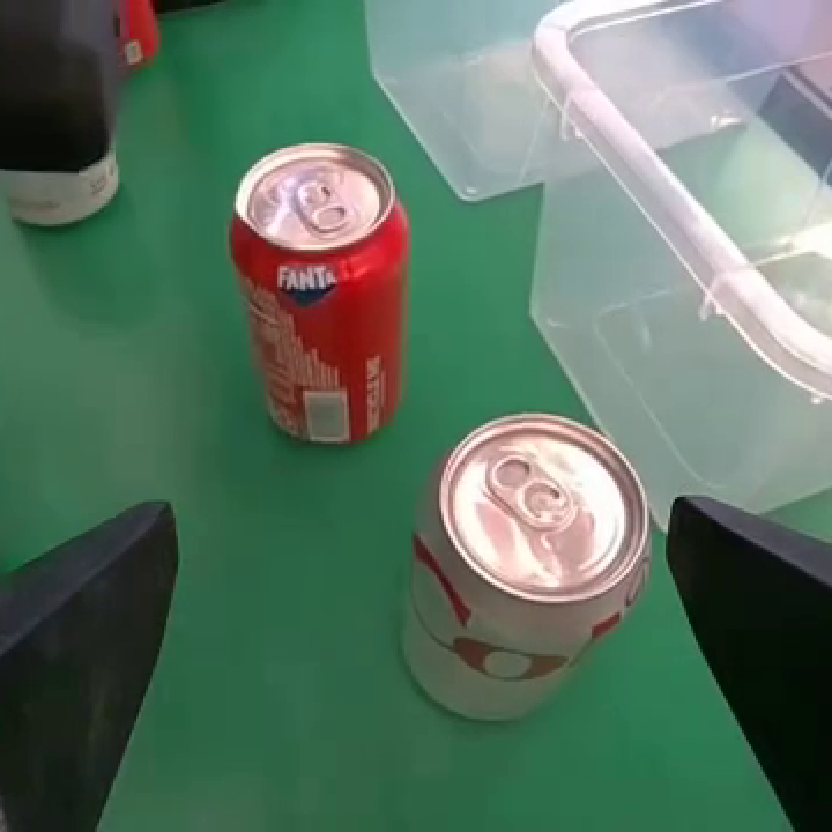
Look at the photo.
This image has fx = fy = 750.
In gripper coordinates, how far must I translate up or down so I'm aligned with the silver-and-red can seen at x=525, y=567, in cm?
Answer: 4.6 cm down
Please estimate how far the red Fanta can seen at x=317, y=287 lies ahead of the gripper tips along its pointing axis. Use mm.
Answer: about 157 mm
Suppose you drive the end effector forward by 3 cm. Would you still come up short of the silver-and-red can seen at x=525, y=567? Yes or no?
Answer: yes
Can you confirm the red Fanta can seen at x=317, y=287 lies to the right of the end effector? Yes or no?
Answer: no
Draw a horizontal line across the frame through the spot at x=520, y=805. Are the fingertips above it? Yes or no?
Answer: yes
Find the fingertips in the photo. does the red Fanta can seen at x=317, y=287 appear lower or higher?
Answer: higher
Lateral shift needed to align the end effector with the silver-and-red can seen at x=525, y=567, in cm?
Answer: 2.7 cm to the right
